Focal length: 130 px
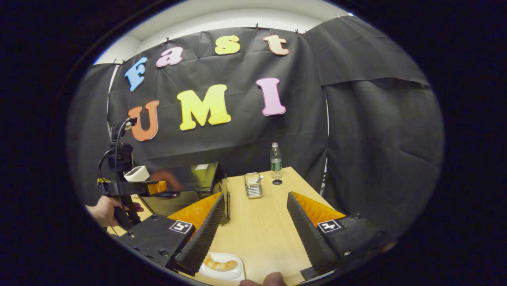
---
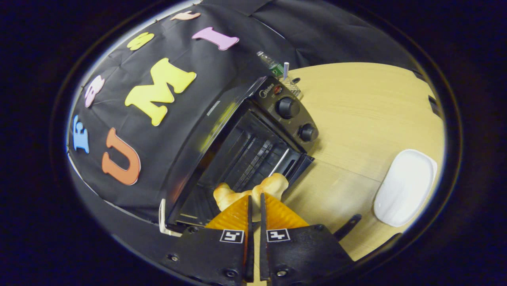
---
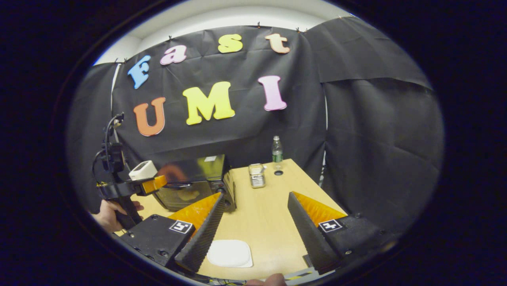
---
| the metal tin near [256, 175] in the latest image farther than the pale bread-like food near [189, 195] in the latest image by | 209 millimeters |
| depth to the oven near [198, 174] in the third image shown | 423 millimeters |
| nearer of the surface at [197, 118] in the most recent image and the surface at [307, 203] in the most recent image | the surface at [307, 203] in the most recent image |
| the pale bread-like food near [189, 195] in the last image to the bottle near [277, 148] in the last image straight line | 544 millimeters |
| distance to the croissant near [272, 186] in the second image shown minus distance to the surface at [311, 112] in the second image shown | -189 millimeters |
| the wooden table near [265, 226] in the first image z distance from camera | 353 millimeters |
